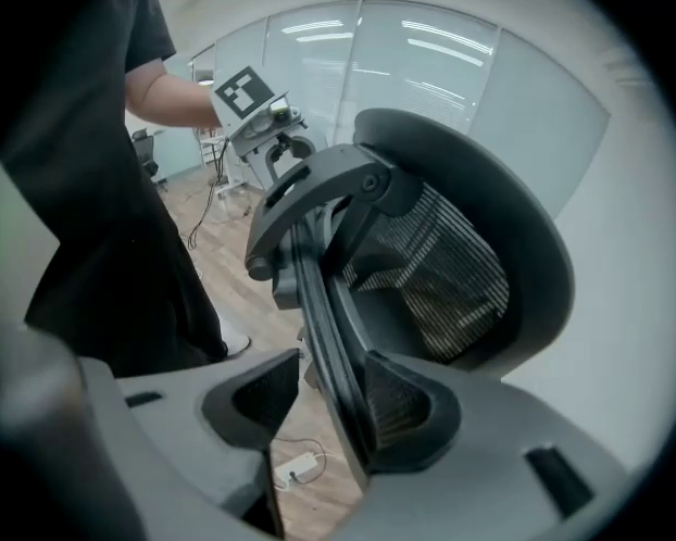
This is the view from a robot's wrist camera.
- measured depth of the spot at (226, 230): 155.0 centimeters.
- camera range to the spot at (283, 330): 107.4 centimeters.
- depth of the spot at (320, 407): 81.3 centimeters.
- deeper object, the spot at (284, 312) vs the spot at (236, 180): The spot at (236, 180).
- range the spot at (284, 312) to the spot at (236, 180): 219.9 centimeters.
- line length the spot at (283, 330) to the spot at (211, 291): 68.5 centimeters.
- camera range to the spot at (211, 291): 112.6 centimeters.
